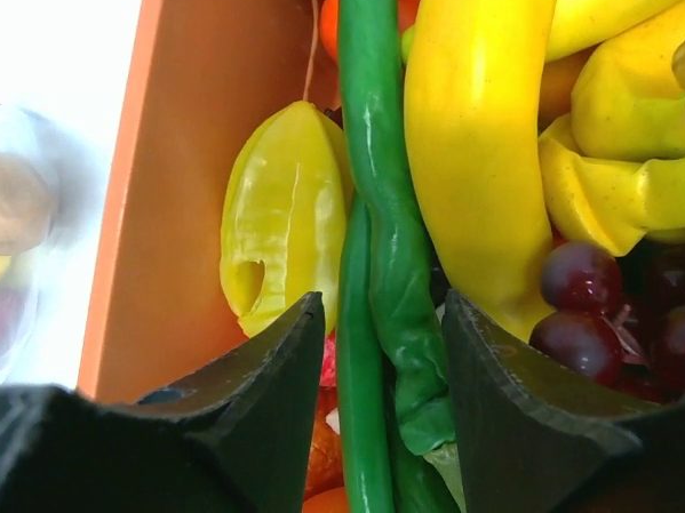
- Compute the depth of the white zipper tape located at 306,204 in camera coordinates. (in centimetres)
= Not in this picture
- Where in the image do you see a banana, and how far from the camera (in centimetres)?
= 474,113, 11.6 centimetres
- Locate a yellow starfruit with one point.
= 284,210
